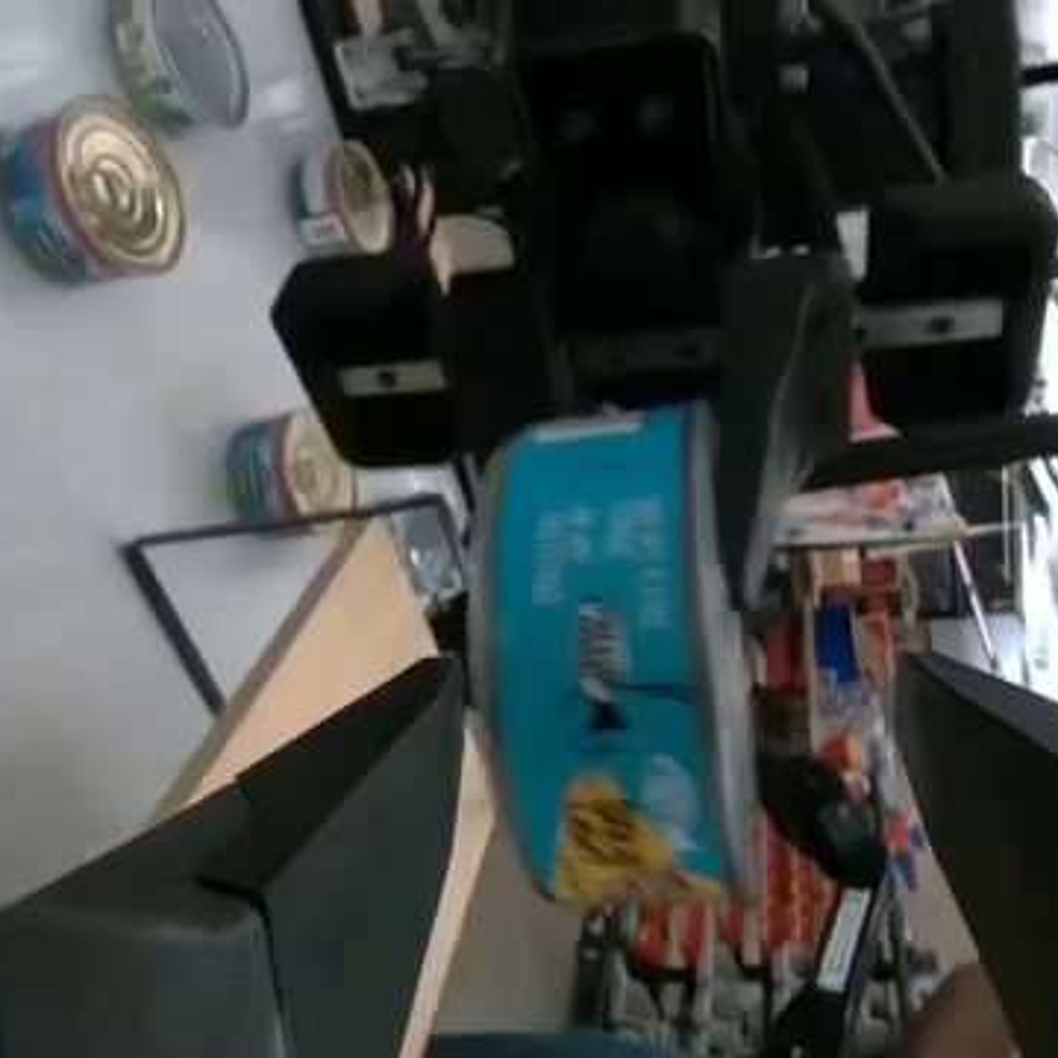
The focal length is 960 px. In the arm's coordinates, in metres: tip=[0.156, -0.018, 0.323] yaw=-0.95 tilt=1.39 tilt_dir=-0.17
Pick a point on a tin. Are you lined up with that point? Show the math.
Tin: pixel (609, 648)
Going straight down, the gripper lands: left of the picture
Offset right in the picture ≈ 0.016 m
Offset up in the picture ≈ 0.012 m
Picture right, in the arm's axes = (cos(yaw), sin(yaw)) = (cos(-0.95), sin(-0.95)) = (0.582, -0.813)
Picture up, in the arm's axes = (-sin(yaw), cos(yaw)) = (0.813, 0.582)
Move = offset right × picture right + offset up × picture up = 0.016 × (0.582, -0.813) + 0.012 × (0.813, 0.582) = (0.019, -0.006) m
Goal = tip + move = (0.156, -0.018) + (0.019, -0.006) = (0.175, -0.024) m
Length of the move = √(0.019² + (-0.006)²) = 0.01992 m
Lined up (within 0.02 m)? 0.01992 < 0.02, so yes
